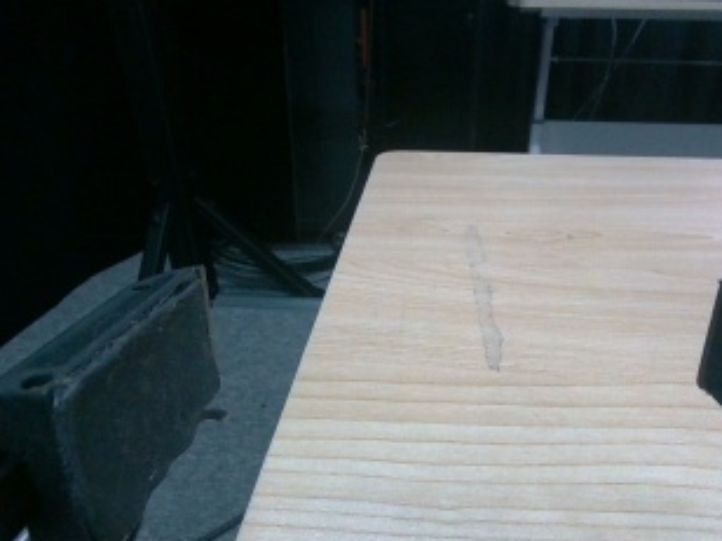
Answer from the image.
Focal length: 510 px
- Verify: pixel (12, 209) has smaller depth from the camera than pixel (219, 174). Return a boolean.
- true
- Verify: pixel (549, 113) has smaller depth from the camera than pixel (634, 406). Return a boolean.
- false
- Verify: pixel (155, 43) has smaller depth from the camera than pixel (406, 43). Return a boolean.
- true
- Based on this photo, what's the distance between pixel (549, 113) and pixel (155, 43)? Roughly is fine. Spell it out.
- one thousand one hundred ten millimetres
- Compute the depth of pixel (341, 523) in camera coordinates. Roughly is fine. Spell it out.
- one hundred fifty-three millimetres
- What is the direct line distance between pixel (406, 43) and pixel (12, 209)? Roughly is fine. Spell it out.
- one thousand sixty-two millimetres
